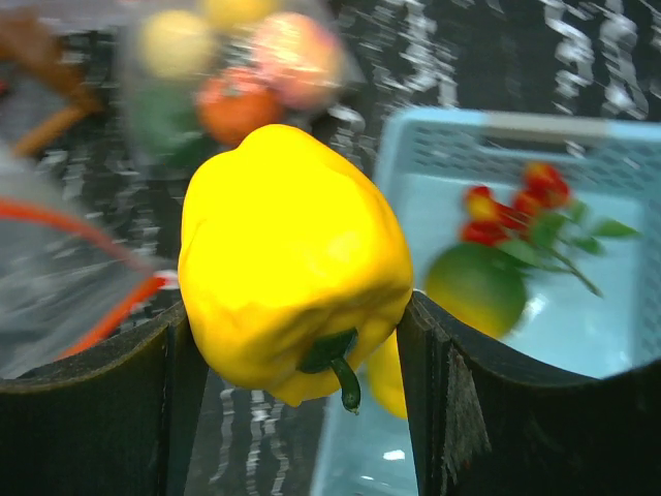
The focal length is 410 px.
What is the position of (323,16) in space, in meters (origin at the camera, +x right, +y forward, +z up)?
(-0.007, 0.364, 0.213)

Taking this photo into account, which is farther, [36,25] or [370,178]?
[36,25]

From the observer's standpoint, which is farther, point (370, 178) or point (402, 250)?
point (370, 178)

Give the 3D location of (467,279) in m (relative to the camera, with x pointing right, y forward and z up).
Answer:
(0.091, 0.270, -0.018)

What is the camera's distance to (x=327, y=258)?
0.102 metres

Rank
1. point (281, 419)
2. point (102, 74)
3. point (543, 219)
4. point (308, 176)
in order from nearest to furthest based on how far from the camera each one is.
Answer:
point (308, 176), point (543, 219), point (281, 419), point (102, 74)

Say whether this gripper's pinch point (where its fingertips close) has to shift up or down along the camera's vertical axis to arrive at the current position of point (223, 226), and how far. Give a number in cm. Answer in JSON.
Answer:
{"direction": "up", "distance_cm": 2.4}

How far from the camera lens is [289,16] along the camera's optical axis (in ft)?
1.145

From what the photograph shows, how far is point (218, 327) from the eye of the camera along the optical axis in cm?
10.4

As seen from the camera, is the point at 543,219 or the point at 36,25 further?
the point at 36,25

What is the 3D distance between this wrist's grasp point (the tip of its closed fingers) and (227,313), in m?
0.051

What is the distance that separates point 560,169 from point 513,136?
0.180 feet

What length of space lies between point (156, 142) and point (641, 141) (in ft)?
1.237

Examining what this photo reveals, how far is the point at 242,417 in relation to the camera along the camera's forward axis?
13.76 inches

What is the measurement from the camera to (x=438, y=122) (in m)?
0.291

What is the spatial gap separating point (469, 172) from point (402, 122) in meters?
0.087

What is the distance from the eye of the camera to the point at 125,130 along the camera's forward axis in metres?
0.457

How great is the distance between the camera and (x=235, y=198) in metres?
0.118

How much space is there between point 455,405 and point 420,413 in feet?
0.098

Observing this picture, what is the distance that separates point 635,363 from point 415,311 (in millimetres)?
272

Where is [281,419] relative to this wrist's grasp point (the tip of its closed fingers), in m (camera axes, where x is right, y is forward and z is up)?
(-0.034, 0.193, -0.125)

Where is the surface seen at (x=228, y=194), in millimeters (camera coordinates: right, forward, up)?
(-30, 121, 17)

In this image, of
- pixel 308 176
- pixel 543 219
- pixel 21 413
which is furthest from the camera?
pixel 543 219

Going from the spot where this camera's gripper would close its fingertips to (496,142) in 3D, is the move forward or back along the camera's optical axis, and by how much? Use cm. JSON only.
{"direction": "forward", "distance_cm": 15.2}

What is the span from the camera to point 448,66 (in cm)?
39.5

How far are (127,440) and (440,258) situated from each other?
24.3 cm

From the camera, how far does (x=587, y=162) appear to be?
297mm
